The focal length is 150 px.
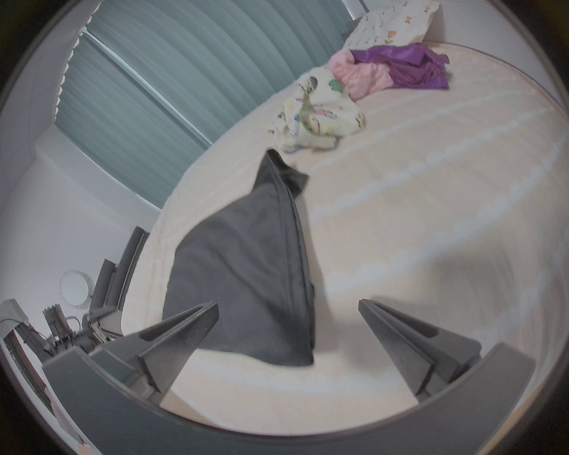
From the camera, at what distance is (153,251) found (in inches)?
22.46

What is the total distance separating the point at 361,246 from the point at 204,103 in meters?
1.729

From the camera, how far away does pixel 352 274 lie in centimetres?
11.8

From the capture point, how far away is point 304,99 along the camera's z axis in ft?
0.653

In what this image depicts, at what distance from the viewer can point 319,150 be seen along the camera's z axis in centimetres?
22.5

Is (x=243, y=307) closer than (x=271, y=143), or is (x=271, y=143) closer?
(x=243, y=307)

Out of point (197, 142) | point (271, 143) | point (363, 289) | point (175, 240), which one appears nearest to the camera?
point (363, 289)

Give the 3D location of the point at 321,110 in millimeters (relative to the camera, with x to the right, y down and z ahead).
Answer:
(59, -186, 205)

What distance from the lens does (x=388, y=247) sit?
110mm

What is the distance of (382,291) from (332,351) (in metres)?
0.058

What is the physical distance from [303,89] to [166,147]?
6.260ft

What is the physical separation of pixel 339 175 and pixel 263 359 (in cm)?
21.3

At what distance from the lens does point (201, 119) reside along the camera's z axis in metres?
1.215

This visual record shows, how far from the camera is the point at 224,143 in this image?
0.784 metres

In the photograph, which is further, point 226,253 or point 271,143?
point 271,143

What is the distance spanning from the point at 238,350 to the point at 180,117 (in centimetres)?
187.3

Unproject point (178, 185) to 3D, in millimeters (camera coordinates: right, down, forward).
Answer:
(-893, -359, 1119)

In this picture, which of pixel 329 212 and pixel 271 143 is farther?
pixel 271 143

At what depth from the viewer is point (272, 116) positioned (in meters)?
0.511

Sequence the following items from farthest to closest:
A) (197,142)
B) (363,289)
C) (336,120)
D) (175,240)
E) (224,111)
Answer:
(197,142) > (224,111) > (175,240) > (336,120) > (363,289)

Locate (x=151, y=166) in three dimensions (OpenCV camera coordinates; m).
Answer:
(-1.714, -0.788, 1.514)

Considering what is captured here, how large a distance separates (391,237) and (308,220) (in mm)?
88

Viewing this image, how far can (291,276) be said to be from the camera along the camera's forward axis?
5.17 inches
